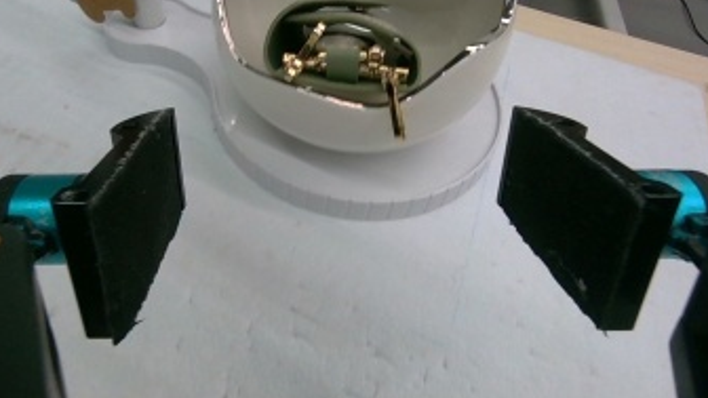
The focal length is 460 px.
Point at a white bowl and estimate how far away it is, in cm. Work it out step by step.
Position in the image: (355, 108)
Edges: (218, 31), (510, 31)
Size in the image = 510 - 218 = 292 px
True size ~ 11.7 cm
Distance from the camera = focal length * true size / size in the image = 460 * 11.7 / 292 = 18.4 cm
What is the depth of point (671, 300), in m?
0.206
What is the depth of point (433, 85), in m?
0.170
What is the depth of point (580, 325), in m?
0.196
